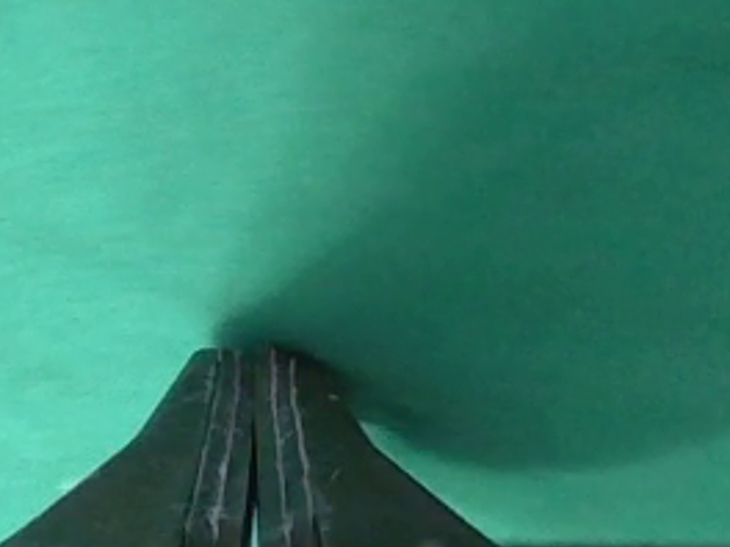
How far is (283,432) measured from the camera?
0.114 metres

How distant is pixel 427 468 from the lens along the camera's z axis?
0.152 meters

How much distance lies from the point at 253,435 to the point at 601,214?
0.144 feet

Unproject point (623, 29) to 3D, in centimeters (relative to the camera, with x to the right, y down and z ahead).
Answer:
(2.3, -2.2, 10.0)

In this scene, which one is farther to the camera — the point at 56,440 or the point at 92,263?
the point at 56,440

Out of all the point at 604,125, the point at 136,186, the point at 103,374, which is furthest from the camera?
the point at 103,374

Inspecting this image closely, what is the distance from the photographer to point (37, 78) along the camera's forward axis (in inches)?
4.74

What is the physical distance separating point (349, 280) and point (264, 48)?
0.032 m

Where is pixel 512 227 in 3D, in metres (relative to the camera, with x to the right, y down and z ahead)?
(0.016, -0.005, 0.119)

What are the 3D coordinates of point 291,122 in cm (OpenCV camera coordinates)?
(-0.8, -1.6, 11.6)

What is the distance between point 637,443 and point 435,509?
0.182ft

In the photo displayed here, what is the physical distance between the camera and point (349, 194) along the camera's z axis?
121 mm

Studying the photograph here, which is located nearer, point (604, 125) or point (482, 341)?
point (604, 125)

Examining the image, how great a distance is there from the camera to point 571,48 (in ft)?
0.335

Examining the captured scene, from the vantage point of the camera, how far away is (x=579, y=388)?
0.438 feet

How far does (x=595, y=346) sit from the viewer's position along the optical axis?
128 millimetres

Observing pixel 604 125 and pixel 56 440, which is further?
pixel 56 440

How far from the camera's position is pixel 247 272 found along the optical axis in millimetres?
134

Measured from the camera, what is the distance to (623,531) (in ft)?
0.493

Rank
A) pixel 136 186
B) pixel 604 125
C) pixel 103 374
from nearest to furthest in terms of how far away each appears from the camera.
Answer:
pixel 604 125 → pixel 136 186 → pixel 103 374

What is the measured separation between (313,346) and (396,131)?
37 mm

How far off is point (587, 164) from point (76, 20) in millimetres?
55
